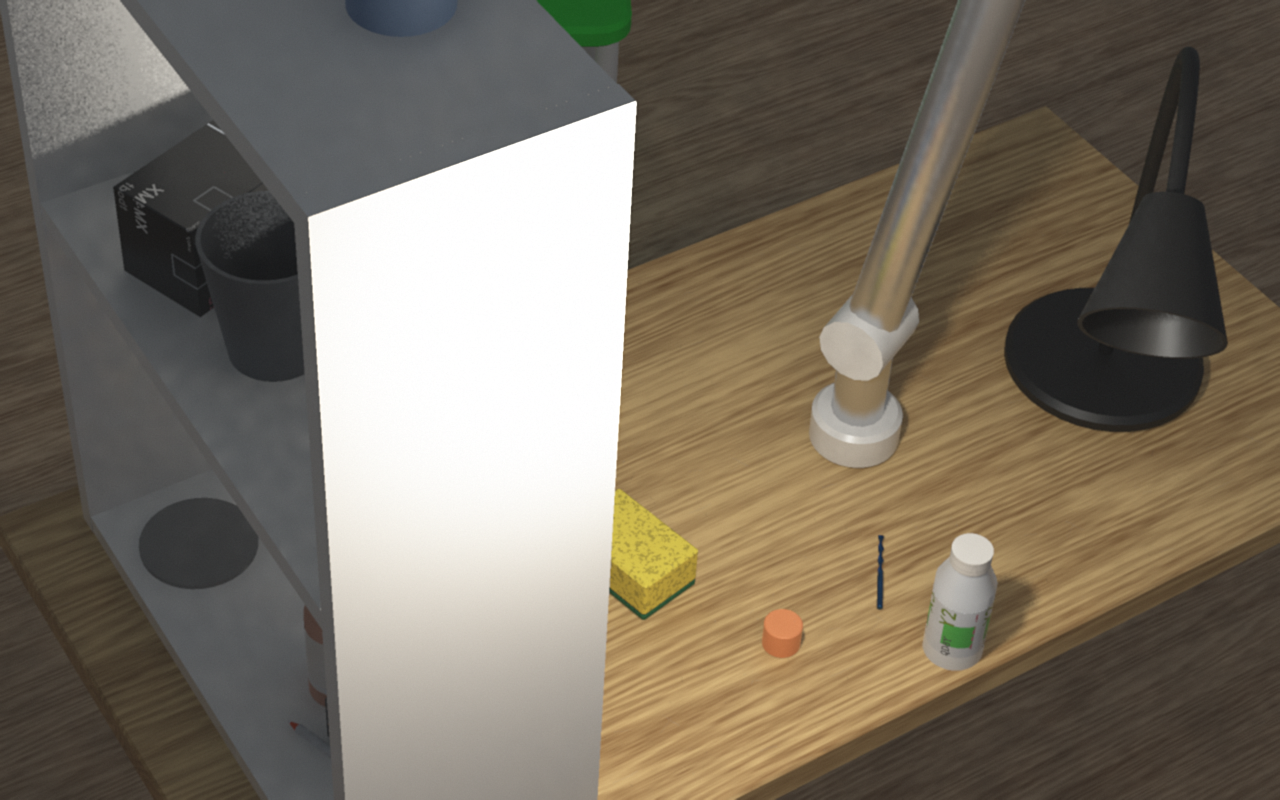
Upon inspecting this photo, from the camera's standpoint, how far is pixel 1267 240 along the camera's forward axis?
350.5 centimetres

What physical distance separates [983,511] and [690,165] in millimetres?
1645

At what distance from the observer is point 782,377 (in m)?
2.084

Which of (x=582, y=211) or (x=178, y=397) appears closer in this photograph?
(x=582, y=211)

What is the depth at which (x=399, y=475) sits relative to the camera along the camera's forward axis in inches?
54.61

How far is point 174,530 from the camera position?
1.906m

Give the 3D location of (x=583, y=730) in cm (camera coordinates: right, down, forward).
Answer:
(-3.7, 21.7, 165.9)

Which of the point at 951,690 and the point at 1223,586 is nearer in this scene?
the point at 951,690

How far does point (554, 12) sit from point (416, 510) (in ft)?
5.596

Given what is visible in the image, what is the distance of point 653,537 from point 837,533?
0.158 m

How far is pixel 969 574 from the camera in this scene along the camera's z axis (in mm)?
1806

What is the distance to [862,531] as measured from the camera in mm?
1966

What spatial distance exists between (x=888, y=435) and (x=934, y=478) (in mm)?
53

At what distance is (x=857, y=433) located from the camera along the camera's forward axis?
199.2cm

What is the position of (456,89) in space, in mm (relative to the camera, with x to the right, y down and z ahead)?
(-95, -160, 1301)

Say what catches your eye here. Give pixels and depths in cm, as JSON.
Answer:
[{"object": "cylinder", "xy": [782, 633], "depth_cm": 185.8}]

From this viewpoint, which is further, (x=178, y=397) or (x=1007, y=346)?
(x=1007, y=346)

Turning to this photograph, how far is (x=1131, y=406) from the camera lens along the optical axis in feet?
6.733
